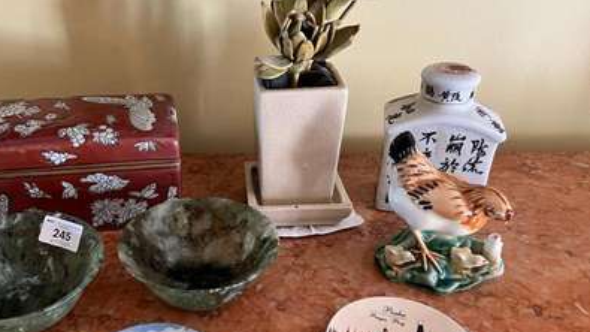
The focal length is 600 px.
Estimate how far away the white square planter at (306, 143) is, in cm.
69.0
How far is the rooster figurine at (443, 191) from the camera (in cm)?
62.4
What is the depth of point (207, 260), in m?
0.68
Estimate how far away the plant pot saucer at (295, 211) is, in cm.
72.5
